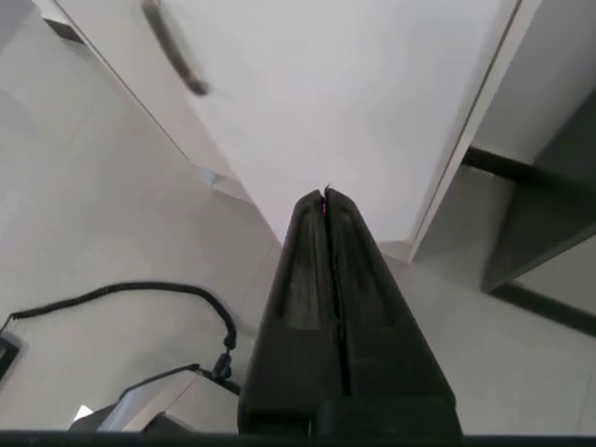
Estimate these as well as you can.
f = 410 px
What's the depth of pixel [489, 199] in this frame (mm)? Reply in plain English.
Pixel [489, 199] sits about 1061 millimeters away.
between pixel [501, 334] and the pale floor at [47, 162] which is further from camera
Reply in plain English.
The pale floor at [47, 162], it's more distant.
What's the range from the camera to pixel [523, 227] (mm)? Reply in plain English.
830 millimeters.
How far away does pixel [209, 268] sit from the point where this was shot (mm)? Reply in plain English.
Depth: 1130 millimeters.
